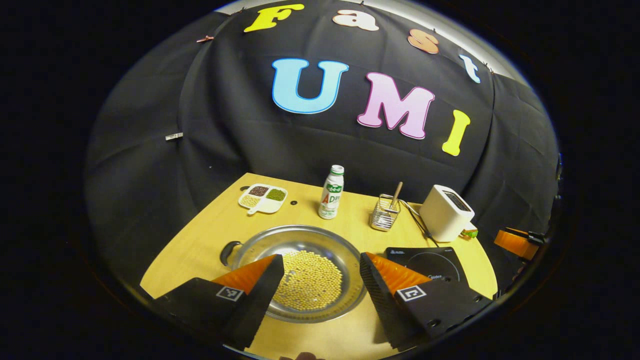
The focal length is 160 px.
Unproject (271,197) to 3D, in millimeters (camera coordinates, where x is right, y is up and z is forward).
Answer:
(-177, -59, 570)

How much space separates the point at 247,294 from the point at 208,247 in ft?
1.242

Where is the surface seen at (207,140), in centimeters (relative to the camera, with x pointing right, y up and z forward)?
(-54.6, 23.5, 61.5)

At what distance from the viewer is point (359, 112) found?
0.592 metres

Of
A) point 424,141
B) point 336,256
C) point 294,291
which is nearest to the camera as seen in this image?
point 294,291

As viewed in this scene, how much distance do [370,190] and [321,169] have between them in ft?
0.896

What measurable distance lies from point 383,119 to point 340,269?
0.651m

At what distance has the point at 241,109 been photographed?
560mm

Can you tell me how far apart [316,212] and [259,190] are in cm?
24.4

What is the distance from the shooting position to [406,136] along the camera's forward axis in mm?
636

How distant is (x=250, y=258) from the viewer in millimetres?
295

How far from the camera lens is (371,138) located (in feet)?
2.151

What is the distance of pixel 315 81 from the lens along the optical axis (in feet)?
1.674

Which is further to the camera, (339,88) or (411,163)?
(411,163)

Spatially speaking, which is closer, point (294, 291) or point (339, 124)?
point (294, 291)

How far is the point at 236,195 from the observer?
1.855 ft

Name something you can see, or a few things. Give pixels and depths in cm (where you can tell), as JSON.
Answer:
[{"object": "toaster", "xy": [445, 220], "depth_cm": 41.3}, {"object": "pot", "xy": [300, 272], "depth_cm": 31.3}, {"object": "wire holder", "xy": [384, 218]}, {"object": "divided dish", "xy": [262, 198], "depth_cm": 54.8}, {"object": "bottle", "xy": [331, 199], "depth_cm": 48.9}, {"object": "cooktop", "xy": [425, 262], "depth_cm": 30.6}]

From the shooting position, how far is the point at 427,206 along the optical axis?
1.814 ft
